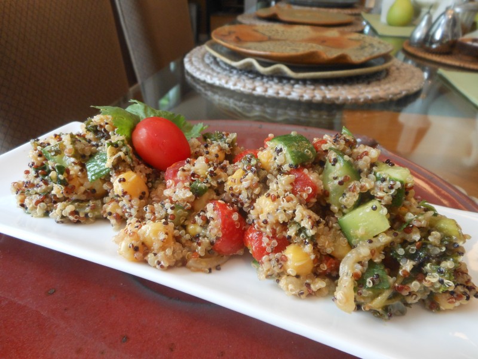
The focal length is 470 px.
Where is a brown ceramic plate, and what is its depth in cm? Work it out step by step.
Position in the image: (296, 70)
Opposite edges: (206, 49), (391, 65)
Apparent size = √((391 - 206)² + (65 - 49)²) = 186 px
Actual size ≈ 28.2 cm
Depth = focal length · actual size / apparent size = 470 · 28.2 / 186 = 71.3 cm
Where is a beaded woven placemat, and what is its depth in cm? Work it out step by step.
Position in the image: (308, 89)
Opposite edges: (186, 69), (419, 89)
Apparent size = √((419 - 186)² + (89 - 69)²) = 234 px
Actual size ≈ 35.6 cm
Depth = focal length · actual size / apparent size = 470 · 35.6 / 234 = 71.5 cm
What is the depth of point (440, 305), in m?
0.342
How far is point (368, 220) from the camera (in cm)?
35.3
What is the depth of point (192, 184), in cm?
40.4
